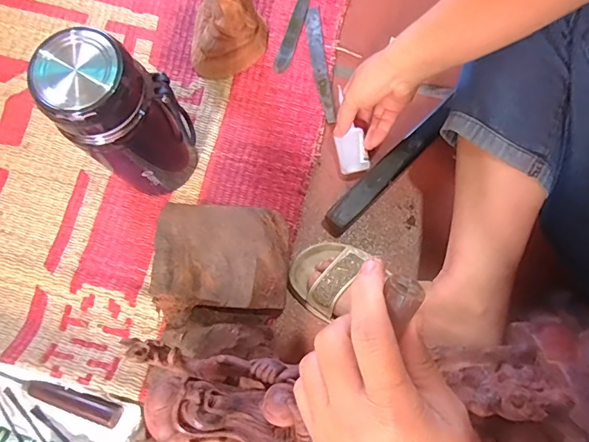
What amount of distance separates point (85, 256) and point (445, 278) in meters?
0.418

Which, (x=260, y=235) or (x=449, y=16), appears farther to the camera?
(x=260, y=235)

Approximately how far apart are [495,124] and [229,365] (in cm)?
31.8

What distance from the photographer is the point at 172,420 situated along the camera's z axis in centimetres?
32.9

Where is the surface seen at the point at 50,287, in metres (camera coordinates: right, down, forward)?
(-0.294, 0.080, 0.523)

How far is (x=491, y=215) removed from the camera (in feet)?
1.304

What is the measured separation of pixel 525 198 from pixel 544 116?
0.072 m

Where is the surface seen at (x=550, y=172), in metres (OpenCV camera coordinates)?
(0.227, -0.043, 0.385)

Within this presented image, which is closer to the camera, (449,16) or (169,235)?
(449,16)

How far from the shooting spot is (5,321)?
0.511 m

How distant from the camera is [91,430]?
49.0cm

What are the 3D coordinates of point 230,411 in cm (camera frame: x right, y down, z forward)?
(-5.0, 14.9, 34.0)

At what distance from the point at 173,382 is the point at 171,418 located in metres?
0.028

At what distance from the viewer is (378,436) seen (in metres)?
0.201

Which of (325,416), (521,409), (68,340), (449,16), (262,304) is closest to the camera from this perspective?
(325,416)

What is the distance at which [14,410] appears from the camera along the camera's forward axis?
49.0 centimetres

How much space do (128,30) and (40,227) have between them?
11.42 inches

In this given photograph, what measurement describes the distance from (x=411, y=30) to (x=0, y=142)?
20.54 inches

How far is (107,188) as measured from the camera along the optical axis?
554mm

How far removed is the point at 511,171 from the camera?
1.266 feet

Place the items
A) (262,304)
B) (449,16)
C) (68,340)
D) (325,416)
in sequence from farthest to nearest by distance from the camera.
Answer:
(68,340), (262,304), (449,16), (325,416)

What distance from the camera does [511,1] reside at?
0.322 metres

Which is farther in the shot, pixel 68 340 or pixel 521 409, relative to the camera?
pixel 68 340
